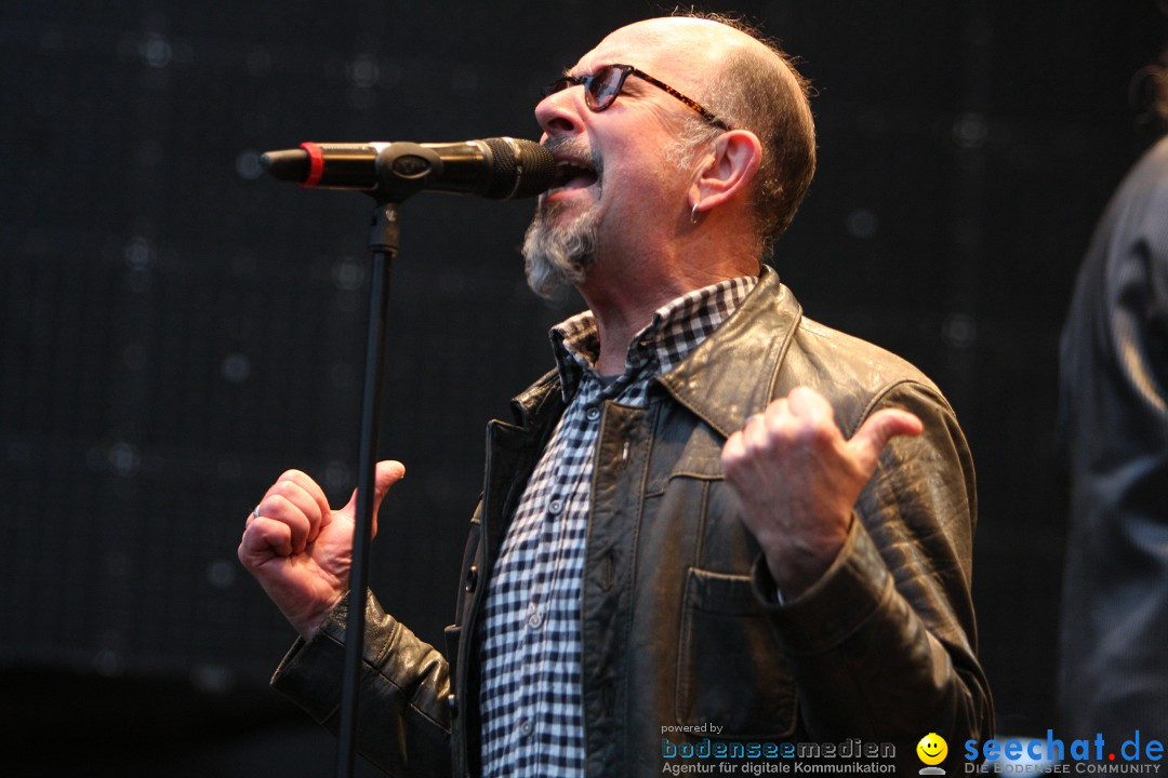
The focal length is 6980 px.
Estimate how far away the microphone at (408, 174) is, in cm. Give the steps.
Edges: (264, 172), (557, 167)
Physical size across the view ≈ 25.7 cm
Apparent size = √((557 - 264)² + (172 - 167)²) = 293 px
Depth = focal length × physical size / apparent size = 6980 × 25.7 / 293 = 612.2 cm
